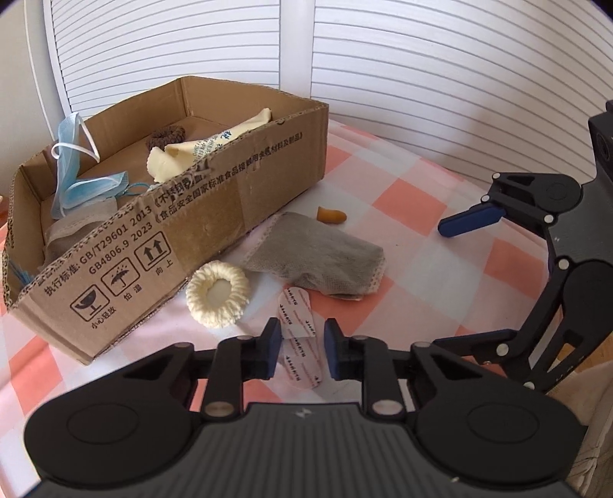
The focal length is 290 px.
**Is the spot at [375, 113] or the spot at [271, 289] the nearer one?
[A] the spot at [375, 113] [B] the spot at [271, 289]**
[B]

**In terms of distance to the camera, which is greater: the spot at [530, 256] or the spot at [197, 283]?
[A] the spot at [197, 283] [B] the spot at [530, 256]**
[B]

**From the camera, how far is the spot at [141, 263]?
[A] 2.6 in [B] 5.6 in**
[B]

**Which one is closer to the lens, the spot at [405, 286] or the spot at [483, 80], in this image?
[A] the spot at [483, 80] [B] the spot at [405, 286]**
[B]

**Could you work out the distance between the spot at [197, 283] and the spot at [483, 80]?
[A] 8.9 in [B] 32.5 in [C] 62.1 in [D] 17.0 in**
[D]

